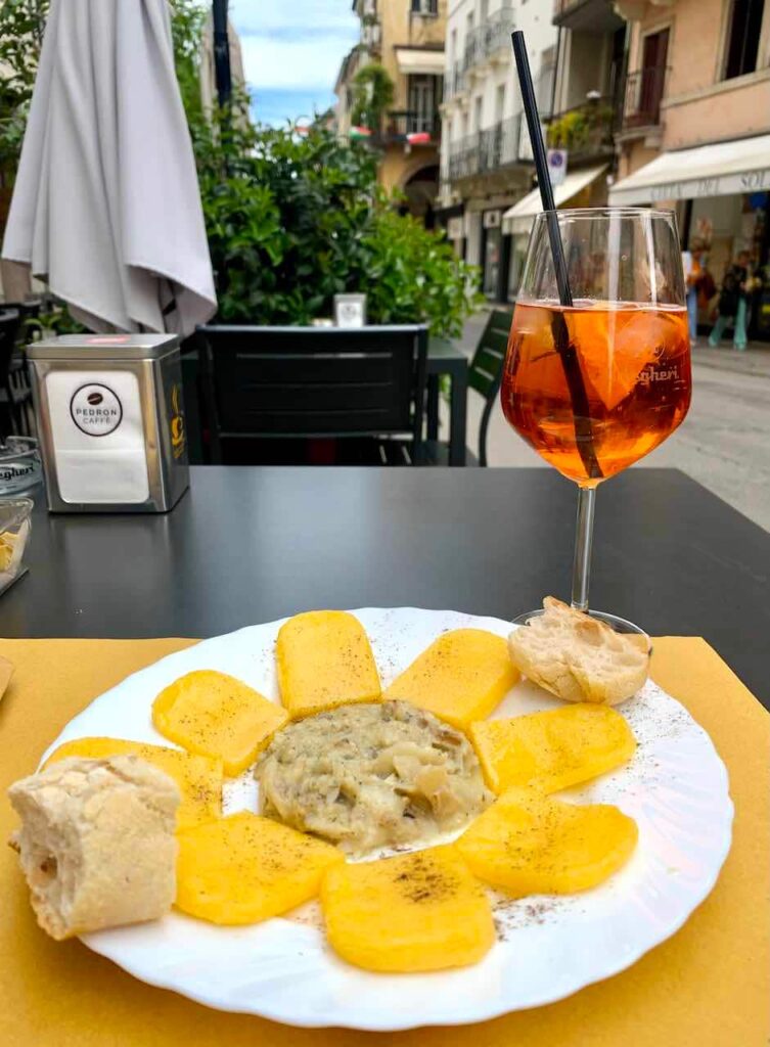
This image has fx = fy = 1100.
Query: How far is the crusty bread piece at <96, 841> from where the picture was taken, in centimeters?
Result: 36.7 cm.
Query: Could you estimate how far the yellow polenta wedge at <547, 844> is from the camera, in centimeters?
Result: 40.2 cm.
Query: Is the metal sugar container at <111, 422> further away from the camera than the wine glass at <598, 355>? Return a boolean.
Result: True
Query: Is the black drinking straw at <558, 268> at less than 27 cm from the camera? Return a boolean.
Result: False
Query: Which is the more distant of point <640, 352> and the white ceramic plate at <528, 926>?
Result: Point <640, 352>.
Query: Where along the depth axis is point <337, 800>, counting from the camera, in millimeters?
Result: 443 mm.
